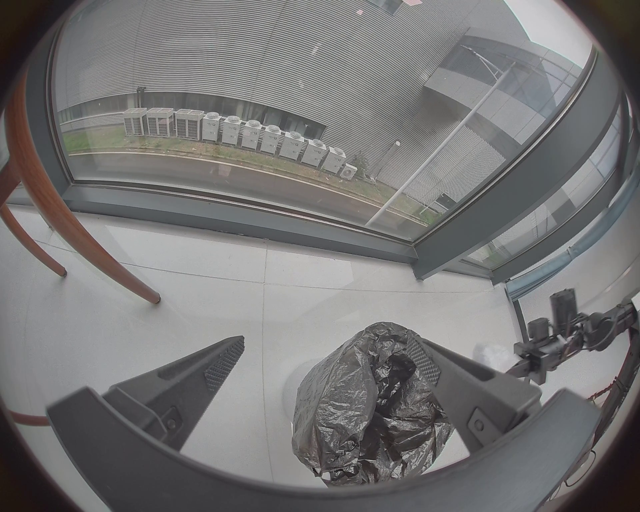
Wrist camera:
depth of the spot at [366, 284] (cm) = 59
distance from the spot at [366, 284] to the spot at [278, 226] (cm) = 35
farther one between the spot at [211, 372] and the spot at [273, 224] = spot at [273, 224]
range to the spot at [328, 196] (cm) = 53
the spot at [347, 334]/the spot at [307, 254] farther from lens = spot at [307, 254]
the spot at [278, 226] camera depth (cm) = 50
